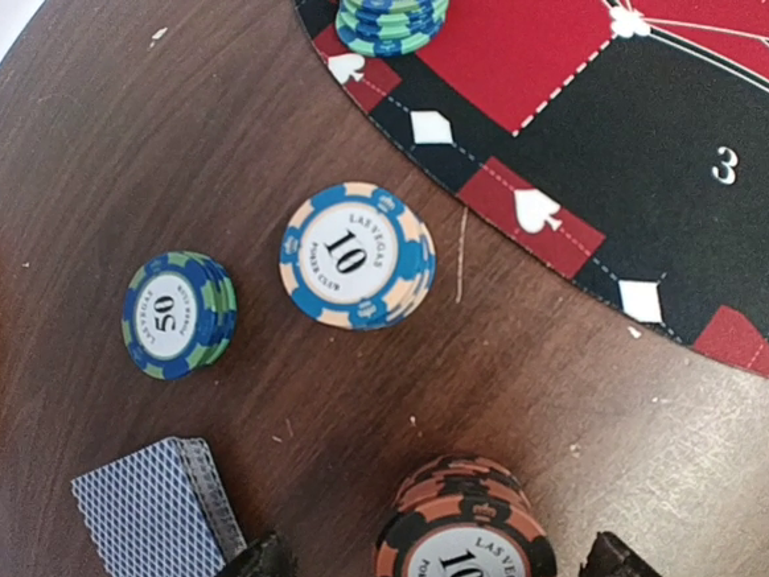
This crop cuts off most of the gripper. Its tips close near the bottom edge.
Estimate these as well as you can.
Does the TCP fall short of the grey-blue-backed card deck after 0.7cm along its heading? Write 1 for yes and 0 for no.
1
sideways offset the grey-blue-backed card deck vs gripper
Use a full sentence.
Measured left/right from the fingertips, the grey-blue-backed card deck sits 9.8cm left.
